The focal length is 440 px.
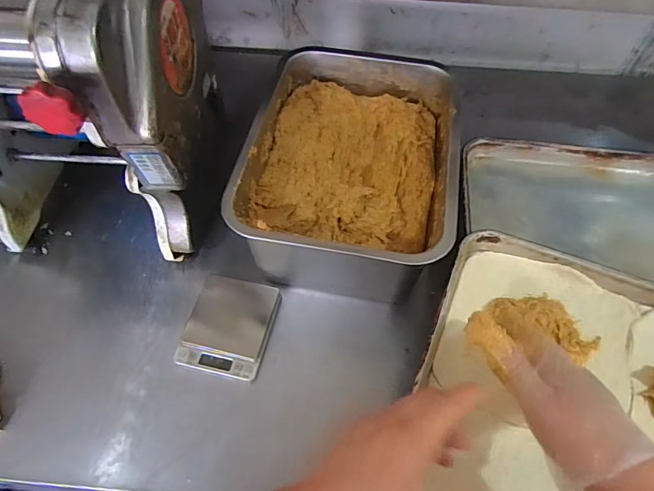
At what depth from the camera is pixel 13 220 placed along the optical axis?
603 mm

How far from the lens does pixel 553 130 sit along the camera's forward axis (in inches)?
33.92

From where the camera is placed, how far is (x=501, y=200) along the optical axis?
58.9cm

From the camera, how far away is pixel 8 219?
0.594 metres

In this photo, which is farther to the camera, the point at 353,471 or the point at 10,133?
the point at 10,133

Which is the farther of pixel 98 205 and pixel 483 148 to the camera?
pixel 98 205

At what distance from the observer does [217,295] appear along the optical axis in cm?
58.7

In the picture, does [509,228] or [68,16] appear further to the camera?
[509,228]

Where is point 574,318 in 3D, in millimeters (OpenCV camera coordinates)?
(261, 77, 467)

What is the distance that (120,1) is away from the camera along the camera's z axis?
0.376 m

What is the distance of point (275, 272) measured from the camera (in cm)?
59.5

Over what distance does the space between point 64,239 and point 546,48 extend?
941 mm

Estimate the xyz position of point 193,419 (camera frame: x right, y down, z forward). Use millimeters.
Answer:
(-154, 202, 513)

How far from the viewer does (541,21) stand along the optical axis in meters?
0.844

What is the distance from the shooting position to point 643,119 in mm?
831

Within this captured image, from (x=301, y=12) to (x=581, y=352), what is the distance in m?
0.772

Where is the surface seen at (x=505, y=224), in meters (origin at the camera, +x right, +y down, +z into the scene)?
(0.230, -0.026, 0.570)

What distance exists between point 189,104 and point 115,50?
0.420 feet

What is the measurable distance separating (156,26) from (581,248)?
54.4 centimetres

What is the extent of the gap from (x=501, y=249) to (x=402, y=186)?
0.542 feet

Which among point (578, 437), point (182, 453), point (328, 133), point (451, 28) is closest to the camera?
point (578, 437)

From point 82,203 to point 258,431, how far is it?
450mm

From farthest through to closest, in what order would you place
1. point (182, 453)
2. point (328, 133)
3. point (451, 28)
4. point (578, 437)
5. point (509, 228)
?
point (451, 28) > point (328, 133) > point (509, 228) > point (182, 453) > point (578, 437)
